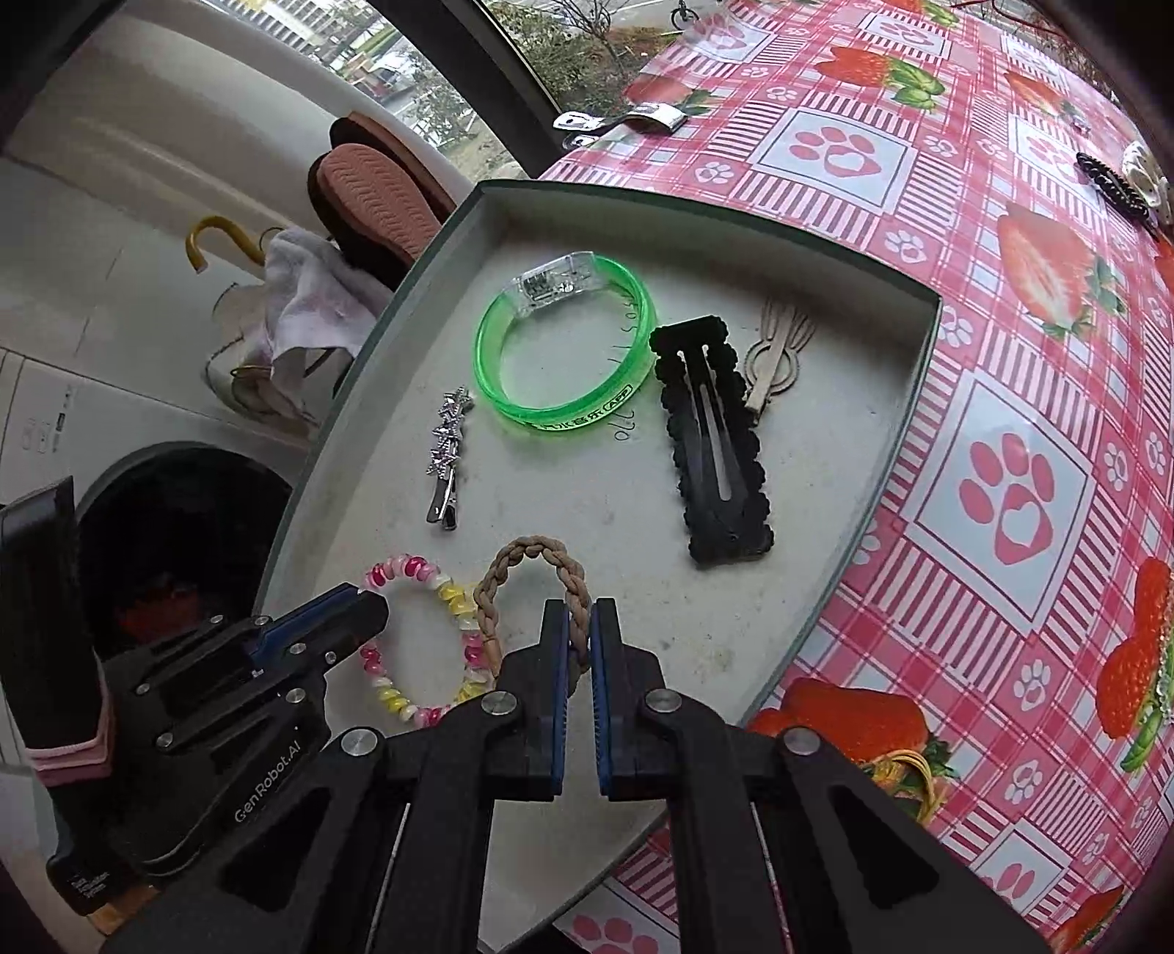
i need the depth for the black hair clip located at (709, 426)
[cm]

14.5 cm

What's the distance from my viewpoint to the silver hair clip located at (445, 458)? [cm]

18.5 cm

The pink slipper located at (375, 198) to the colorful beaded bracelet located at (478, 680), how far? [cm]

43.5 cm

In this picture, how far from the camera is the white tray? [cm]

13.8 cm

